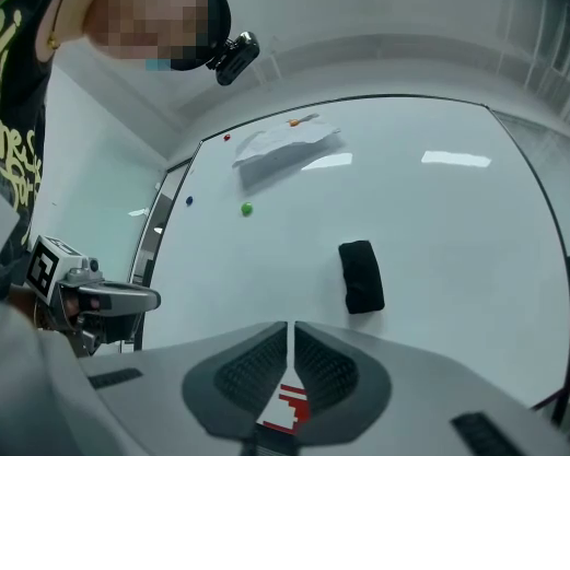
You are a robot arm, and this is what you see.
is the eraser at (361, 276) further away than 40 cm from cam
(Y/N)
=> N.
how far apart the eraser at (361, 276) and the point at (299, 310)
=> 12.5 cm.
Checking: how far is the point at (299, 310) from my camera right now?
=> 27.0 cm.
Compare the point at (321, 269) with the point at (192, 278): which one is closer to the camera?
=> The point at (321, 269).
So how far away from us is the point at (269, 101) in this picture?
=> 157.7 cm.
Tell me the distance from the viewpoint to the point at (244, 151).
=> 50.3 cm.
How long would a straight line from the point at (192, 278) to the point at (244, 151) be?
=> 40.9 cm.
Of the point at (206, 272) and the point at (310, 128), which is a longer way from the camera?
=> The point at (310, 128).
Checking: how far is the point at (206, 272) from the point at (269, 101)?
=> 190.8 cm.
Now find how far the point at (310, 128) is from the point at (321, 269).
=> 41.2 cm.
